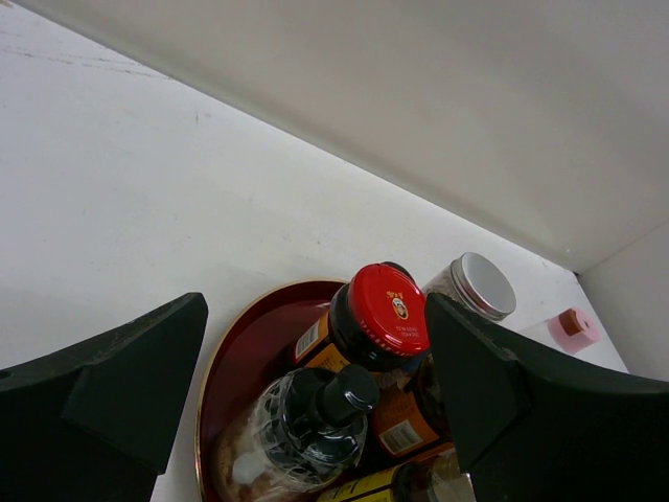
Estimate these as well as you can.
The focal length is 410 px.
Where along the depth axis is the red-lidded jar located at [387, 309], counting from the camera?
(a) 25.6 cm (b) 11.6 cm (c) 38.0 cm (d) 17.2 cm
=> a
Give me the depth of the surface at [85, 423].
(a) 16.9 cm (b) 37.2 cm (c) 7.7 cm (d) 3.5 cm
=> c
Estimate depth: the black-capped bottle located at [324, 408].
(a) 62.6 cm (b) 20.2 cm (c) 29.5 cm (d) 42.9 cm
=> b
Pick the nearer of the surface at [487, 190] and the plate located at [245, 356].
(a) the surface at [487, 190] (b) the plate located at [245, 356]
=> b
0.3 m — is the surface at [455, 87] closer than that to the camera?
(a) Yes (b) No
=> b
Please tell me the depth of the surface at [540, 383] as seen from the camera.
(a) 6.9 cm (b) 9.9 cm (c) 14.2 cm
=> a
